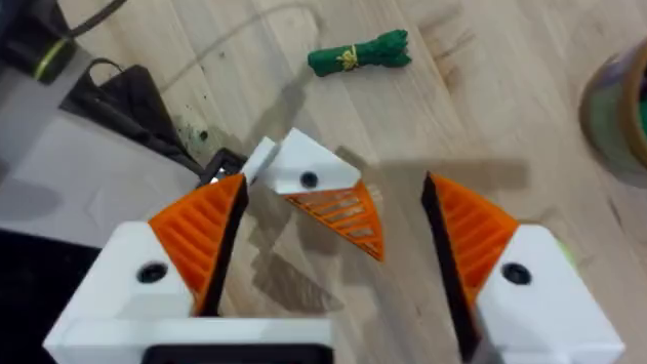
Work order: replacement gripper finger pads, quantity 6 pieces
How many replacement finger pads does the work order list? The work order lists 6 pieces.
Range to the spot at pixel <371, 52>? It's roughly 36.7 cm from the lens.
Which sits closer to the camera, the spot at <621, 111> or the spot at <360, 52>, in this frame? The closer one is the spot at <621, 111>.
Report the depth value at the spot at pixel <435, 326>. That's 39.3 cm.
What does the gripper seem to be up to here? Possibly handling a white and orange part
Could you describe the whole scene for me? A gripper with orange and white fingers is held over a light wooden surface. Between and beyond the fingers are a white and orange piece and a small green bundle tied with a yellowish band. Dark items and a pale sheet-like area are on the left, and part of a round container shows at the right edge.
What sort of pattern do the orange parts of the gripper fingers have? They have a ribbed pattern of parallel ridges.
